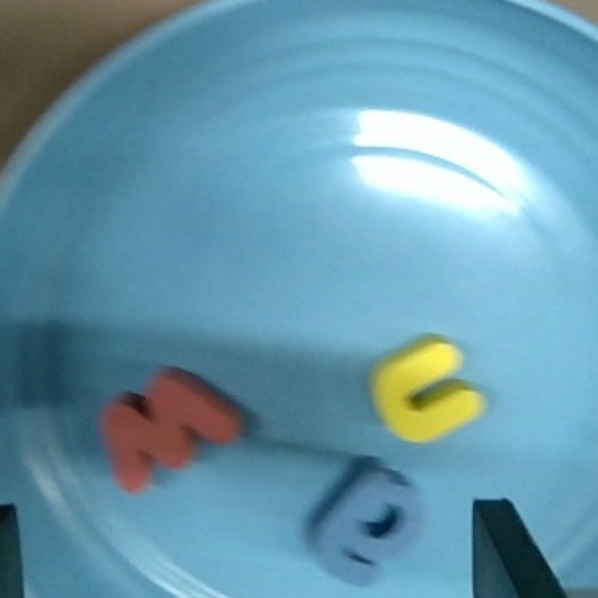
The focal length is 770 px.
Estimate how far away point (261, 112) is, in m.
0.185
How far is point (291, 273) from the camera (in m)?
0.195
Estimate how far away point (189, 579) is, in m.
0.206
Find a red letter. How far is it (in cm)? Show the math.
Location: (149, 428)
Endpoints: (109, 453), (217, 394)
Span in the image = sqrt((217 - 109)^2 + (453 - 394)^2) = 123 px
Real span: about 3.2 cm
Distance from the camera = focal length * real span / span in the image = 770 * 3.2 / 123 = 20.0 cm
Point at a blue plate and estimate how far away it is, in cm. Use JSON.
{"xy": [326, 169], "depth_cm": 19.1}
